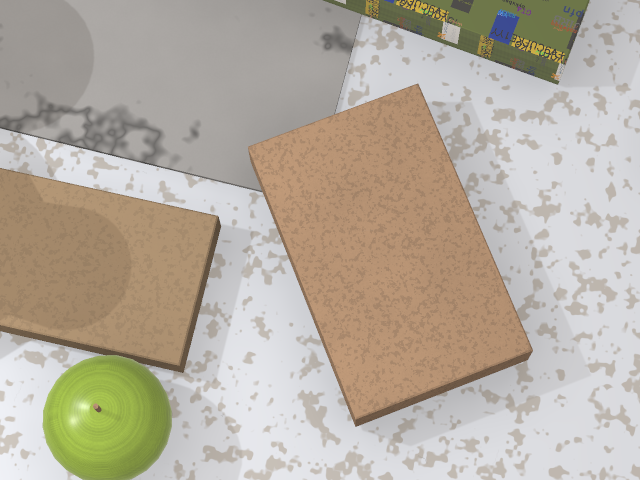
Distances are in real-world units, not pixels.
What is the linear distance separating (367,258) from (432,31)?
132 mm

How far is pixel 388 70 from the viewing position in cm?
86.4

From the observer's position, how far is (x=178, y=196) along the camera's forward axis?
0.85 meters

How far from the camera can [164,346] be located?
80.5 cm

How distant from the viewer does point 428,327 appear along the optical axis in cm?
79.7

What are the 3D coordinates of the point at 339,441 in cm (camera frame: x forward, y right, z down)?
(81.3, 1.0, 10.1)

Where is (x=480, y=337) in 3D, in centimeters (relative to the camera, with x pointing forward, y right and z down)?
(79.5, 7.9, 4.8)

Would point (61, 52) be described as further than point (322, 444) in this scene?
Yes

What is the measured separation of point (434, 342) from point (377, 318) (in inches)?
1.19

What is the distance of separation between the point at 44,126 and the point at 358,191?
0.567 ft

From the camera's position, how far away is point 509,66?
858 millimetres

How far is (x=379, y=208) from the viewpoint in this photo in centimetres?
81.4

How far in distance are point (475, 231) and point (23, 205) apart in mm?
229

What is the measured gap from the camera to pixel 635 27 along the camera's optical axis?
2.847 ft

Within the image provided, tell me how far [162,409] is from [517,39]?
260 mm

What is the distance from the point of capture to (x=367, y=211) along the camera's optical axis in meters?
0.81

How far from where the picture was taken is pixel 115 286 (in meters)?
0.81

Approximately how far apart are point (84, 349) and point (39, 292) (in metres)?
0.04

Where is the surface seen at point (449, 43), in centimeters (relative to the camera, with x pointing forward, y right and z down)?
(86.0, 6.9, -10.4)
